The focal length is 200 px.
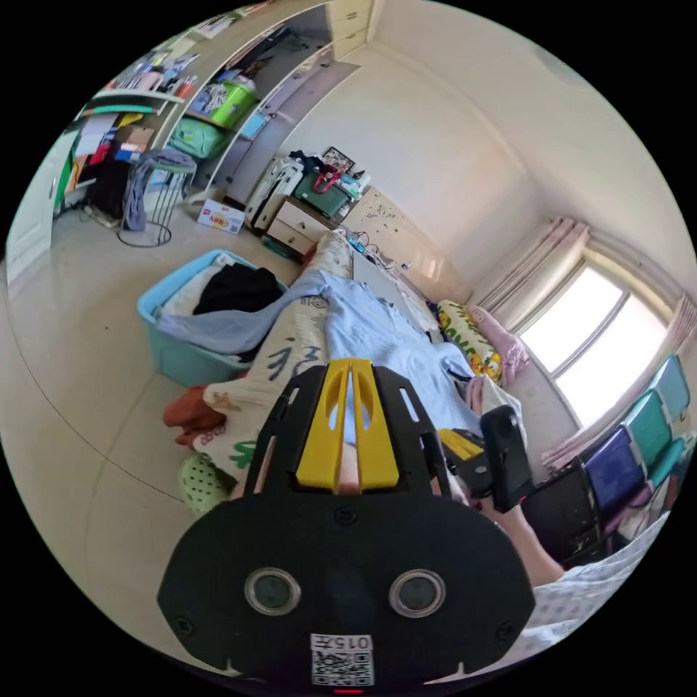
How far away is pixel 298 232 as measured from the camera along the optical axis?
1599 mm

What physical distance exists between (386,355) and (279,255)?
1.69 metres

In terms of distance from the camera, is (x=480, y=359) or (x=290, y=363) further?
(x=480, y=359)

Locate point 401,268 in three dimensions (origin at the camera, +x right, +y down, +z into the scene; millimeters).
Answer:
(526, -902, 1978)

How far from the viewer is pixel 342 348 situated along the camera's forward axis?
0.39 m

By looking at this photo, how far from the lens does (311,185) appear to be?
59.21 inches

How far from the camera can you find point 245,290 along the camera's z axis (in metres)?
0.61

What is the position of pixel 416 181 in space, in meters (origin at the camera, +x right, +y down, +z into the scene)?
(0.721, -1.906, 1.683)

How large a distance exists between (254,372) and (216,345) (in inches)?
10.02

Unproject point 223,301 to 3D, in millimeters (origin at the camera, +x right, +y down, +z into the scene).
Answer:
(-387, -162, 540)

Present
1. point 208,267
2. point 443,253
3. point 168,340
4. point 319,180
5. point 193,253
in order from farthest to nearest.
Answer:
1. point 443,253
2. point 319,180
3. point 193,253
4. point 208,267
5. point 168,340

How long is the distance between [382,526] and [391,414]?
4.6 cm

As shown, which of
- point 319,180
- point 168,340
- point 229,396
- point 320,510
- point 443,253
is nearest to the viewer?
point 320,510

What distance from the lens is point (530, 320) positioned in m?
1.85

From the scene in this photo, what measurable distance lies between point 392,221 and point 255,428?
7.917 feet

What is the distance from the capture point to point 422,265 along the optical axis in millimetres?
2288

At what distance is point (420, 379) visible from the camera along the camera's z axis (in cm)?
55.3

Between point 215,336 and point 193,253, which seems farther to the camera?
point 193,253

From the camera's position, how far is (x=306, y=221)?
1546 mm

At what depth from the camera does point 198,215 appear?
115.6cm

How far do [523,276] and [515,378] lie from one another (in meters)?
1.28

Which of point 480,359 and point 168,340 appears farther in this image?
point 480,359

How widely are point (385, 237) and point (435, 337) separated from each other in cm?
158.3
